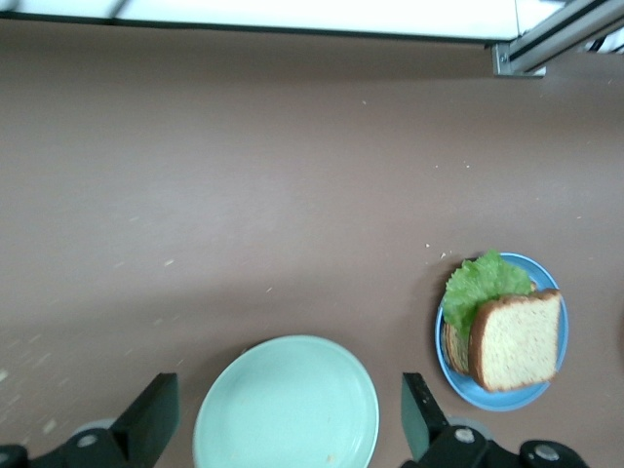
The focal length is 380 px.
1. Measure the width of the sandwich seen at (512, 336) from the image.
14.0 centimeters
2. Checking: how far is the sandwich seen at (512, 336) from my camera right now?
43.0 centimeters
